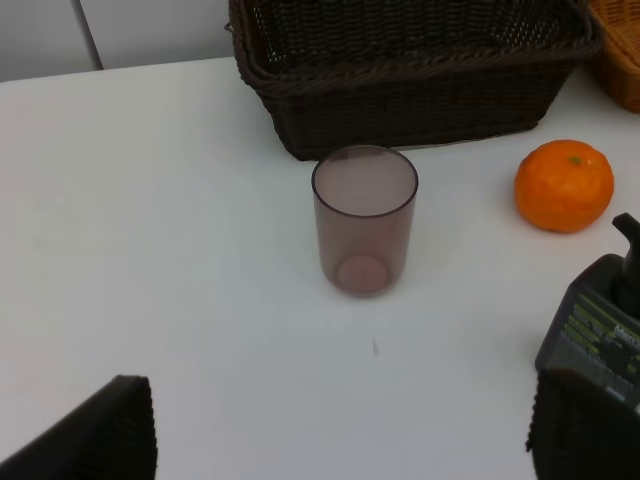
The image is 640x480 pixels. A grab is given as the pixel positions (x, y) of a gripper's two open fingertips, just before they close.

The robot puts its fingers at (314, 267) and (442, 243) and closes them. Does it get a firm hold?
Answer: No

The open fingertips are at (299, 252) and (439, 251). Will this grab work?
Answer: No

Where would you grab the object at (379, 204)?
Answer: [[297, 207], [430, 211]]

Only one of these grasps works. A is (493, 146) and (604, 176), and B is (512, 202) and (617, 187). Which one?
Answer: B

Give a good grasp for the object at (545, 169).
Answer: [[505, 172], [621, 207]]

